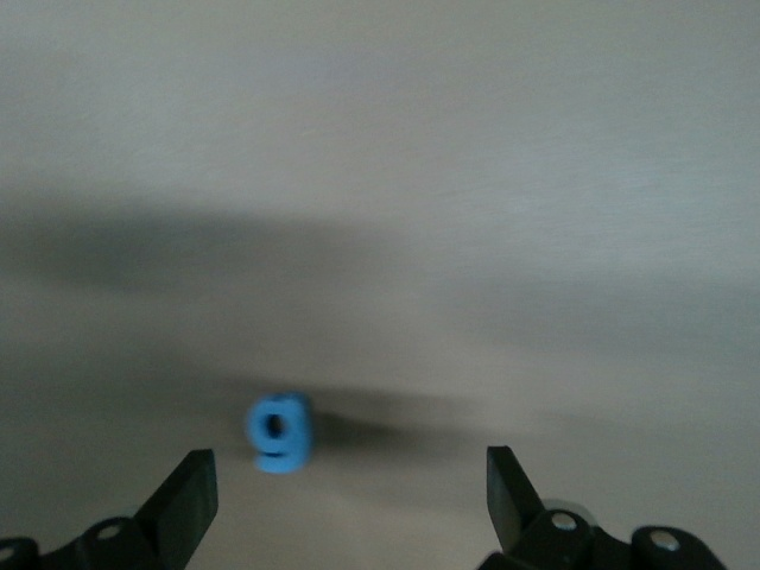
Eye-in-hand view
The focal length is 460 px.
Query: Width across the small blue lower-case letter at 278,424, please. No need to be exact.
Result: 1 inch
Query: What's the distance from my viewpoint to the small blue lower-case letter at 278,424?
[A] 13 inches [B] 3 inches [C] 8 inches [D] 5 inches
Result: [C] 8 inches
